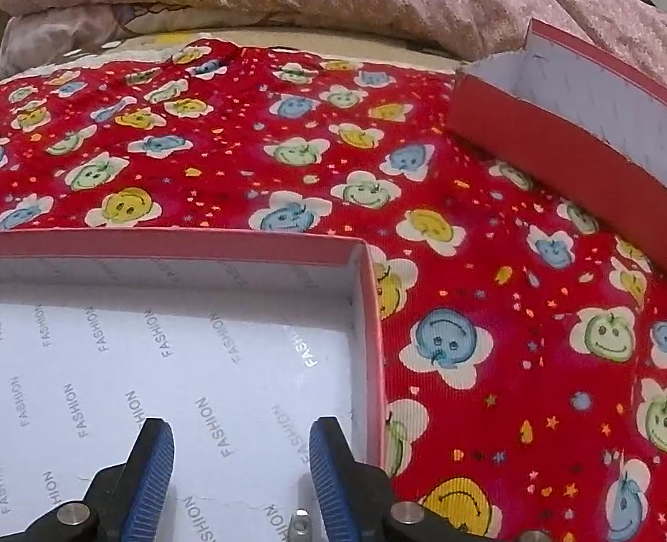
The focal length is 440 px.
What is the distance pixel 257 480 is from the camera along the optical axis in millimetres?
129

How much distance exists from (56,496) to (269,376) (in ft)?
0.293

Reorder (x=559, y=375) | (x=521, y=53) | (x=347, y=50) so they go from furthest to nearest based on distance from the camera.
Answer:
(x=347, y=50)
(x=521, y=53)
(x=559, y=375)

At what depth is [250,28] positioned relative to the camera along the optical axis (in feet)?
1.776

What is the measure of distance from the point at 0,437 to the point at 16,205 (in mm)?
158

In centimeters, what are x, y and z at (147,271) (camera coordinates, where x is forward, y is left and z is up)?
(16.1, 7.2, 0.1)

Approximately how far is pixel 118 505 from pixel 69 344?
104mm

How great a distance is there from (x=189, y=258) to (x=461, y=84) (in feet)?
0.747

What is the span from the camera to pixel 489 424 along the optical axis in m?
0.149

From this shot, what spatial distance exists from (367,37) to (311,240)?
1.602 feet

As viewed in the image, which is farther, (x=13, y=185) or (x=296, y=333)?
(x=13, y=185)

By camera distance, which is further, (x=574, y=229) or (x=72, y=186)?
(x=574, y=229)

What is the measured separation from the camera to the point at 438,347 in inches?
6.80

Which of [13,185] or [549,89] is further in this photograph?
[549,89]

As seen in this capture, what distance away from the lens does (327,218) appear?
0.717 ft

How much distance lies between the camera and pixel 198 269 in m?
0.161

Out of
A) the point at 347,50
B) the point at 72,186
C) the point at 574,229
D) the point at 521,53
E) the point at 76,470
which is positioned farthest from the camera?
the point at 347,50

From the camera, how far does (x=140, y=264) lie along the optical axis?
15.8cm

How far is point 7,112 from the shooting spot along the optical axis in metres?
0.332

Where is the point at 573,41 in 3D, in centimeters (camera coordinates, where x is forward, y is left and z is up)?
(33.2, -23.8, 21.8)

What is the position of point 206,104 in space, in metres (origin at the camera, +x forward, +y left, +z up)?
(0.327, 0.096, 0.137)

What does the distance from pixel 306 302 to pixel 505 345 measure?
0.276 feet

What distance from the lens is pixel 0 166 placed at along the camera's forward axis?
253mm
